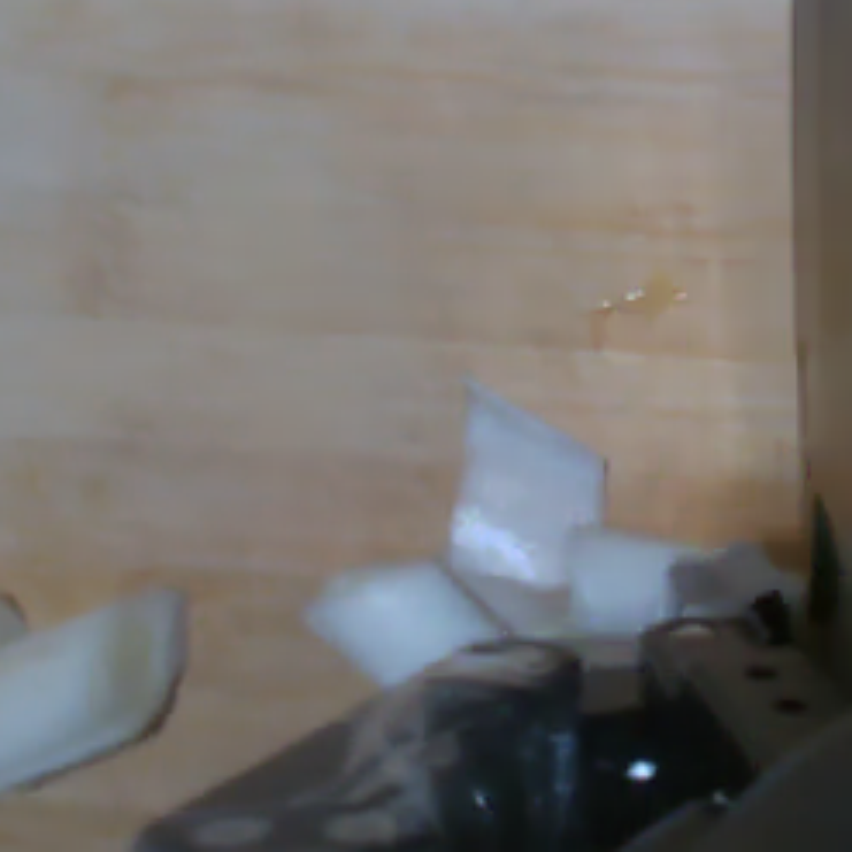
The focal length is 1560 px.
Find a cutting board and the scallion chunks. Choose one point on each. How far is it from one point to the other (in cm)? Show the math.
Cutting board: at (225, 201), depth ≈ 25.9 cm
Scallion chunks: at (70, 681), depth ≈ 24.2 cm
Offset in the image plane ≈ 7.7 cm
Depth offset = 25.9 - 24.2 = 1.7 cm
Distance = √(offset in the image plane² + depth offset²) = √(7.7² + 1.7²) = 7.9 cm
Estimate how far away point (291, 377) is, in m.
0.258
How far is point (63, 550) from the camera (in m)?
0.260
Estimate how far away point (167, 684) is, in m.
0.255
